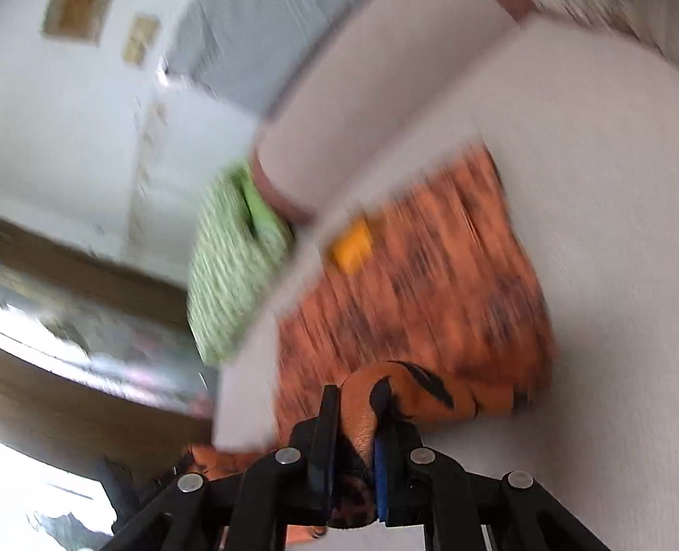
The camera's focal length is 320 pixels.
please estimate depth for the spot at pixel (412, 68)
478 mm
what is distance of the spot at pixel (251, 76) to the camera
636 mm
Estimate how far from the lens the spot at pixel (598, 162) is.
186 mm
